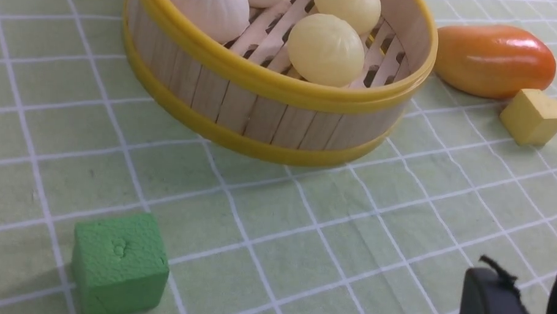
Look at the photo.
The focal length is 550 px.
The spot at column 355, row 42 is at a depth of fifteen inches.
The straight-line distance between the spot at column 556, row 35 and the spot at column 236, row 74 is nineteen inches.
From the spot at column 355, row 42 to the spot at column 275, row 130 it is three inches.
